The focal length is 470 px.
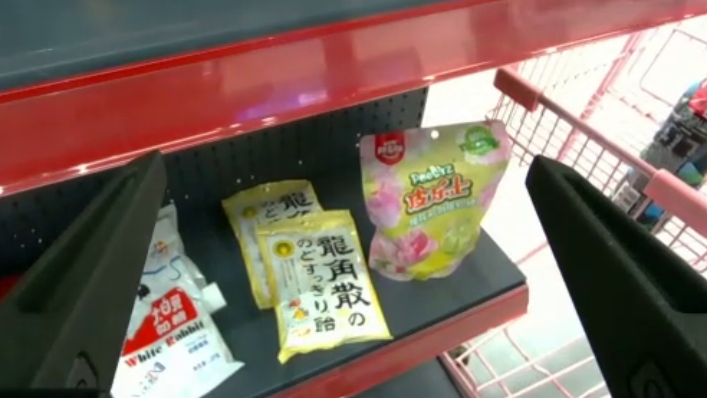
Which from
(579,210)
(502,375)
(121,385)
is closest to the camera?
(579,210)

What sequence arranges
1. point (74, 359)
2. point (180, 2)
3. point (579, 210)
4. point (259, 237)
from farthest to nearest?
point (259, 237) → point (180, 2) → point (579, 210) → point (74, 359)

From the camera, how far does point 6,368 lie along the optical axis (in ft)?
0.214

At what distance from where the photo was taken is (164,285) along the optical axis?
536 millimetres

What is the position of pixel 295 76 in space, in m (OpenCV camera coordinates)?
(-0.028, -0.058, 0.221)

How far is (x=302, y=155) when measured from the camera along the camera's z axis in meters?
0.712

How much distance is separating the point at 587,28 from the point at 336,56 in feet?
0.540

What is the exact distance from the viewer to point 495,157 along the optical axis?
54.8cm

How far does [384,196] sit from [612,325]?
438mm

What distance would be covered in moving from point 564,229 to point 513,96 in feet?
1.701

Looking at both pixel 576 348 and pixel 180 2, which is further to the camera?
pixel 576 348

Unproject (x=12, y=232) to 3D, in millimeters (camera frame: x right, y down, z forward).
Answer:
(-440, 43, 572)

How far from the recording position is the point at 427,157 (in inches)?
21.03

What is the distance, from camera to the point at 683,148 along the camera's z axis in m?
0.512

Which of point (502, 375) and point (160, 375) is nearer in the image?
point (160, 375)

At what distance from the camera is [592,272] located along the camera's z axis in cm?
10.6

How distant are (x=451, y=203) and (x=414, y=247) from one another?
70mm

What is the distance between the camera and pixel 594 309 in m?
0.106

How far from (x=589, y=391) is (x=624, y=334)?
1.056 m

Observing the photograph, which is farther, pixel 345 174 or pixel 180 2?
pixel 345 174

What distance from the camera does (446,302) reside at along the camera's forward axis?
0.610 m

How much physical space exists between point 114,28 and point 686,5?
351 millimetres

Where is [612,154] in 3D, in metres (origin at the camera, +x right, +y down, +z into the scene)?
(0.268, -0.047, 0.513)
